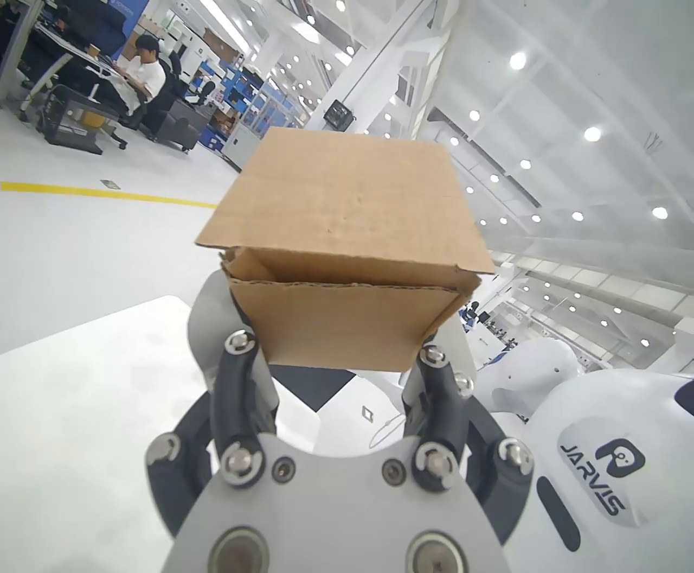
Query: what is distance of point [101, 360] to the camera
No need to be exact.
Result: Roughly 0.5 m
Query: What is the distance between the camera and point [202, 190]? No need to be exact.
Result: Roughly 3.5 m
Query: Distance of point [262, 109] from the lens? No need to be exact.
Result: Roughly 5.8 m
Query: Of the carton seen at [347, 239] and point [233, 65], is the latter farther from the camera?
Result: Yes
